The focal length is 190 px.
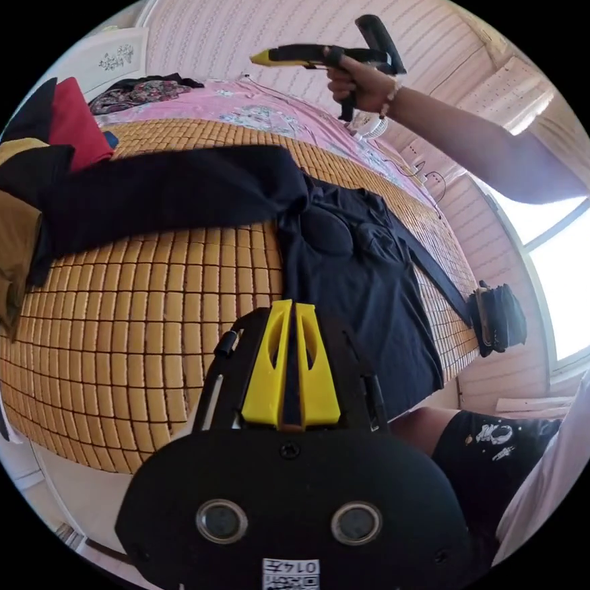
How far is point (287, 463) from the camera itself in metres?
0.040

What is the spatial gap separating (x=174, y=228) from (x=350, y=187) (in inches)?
19.70

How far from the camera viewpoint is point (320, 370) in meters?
0.076

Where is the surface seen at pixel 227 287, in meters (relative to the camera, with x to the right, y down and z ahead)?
(-0.094, -0.011, 0.255)

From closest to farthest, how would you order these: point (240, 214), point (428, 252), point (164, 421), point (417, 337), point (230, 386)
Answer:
point (230, 386)
point (164, 421)
point (240, 214)
point (417, 337)
point (428, 252)

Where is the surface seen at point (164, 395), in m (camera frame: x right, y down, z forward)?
(-0.153, 0.116, 0.170)

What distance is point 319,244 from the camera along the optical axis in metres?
0.348

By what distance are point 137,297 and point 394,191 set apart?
3.002 ft

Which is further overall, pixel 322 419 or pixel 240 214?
pixel 240 214

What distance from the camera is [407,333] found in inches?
14.47

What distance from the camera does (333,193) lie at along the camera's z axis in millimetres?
451

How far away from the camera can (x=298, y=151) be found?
488mm

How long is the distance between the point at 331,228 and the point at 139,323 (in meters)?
0.361

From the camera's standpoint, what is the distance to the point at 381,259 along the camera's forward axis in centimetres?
40.1

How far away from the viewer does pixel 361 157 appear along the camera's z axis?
2.264 feet

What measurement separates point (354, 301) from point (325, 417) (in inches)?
11.73

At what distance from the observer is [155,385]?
16.9 centimetres

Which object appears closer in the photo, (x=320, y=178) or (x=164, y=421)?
(x=164, y=421)

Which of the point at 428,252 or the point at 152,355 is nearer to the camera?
the point at 152,355

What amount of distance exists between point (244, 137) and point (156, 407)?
651 mm

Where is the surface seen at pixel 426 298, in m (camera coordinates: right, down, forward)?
(0.376, 0.008, 0.461)

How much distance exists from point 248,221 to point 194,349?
206 mm

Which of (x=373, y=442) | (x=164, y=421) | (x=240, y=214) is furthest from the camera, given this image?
(x=240, y=214)
